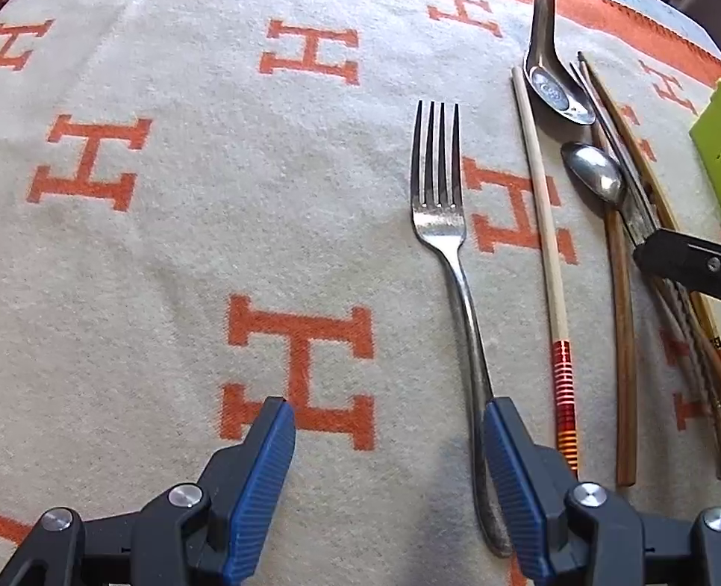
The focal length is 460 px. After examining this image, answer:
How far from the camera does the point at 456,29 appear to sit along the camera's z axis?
22.5 centimetres

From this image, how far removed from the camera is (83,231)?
140 mm

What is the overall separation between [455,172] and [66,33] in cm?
21.2

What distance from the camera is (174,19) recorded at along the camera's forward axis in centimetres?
19.0

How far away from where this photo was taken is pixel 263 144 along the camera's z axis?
0.551 ft

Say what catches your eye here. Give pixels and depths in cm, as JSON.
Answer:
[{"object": "cream blanket", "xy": [164, 261], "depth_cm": 14.2}]

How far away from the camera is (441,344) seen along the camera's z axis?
14.9cm

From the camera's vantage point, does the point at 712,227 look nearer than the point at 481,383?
No

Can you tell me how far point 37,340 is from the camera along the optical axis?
0.403ft

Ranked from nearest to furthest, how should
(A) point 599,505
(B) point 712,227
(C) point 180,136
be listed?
1. (A) point 599,505
2. (C) point 180,136
3. (B) point 712,227

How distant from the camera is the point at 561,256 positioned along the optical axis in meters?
0.175

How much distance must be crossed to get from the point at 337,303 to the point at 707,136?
0.891ft

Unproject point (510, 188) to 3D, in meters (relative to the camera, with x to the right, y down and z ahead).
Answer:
(0.063, -0.044, 0.183)

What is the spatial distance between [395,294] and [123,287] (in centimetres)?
9.1

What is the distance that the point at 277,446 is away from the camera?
0.107m

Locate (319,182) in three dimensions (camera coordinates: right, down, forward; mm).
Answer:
(-15, -41, 166)

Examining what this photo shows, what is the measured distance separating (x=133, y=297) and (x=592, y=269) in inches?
6.91

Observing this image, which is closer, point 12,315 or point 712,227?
point 12,315
